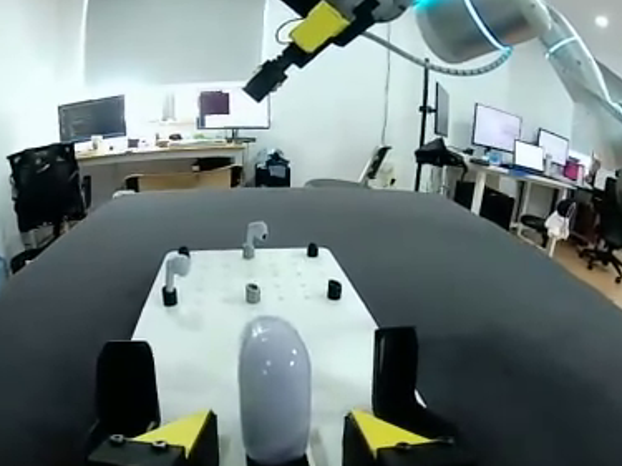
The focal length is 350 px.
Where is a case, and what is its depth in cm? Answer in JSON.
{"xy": [276, 382], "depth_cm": 10.0}
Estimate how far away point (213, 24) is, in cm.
216.9
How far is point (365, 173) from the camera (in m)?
1.545
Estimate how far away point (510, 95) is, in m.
2.410
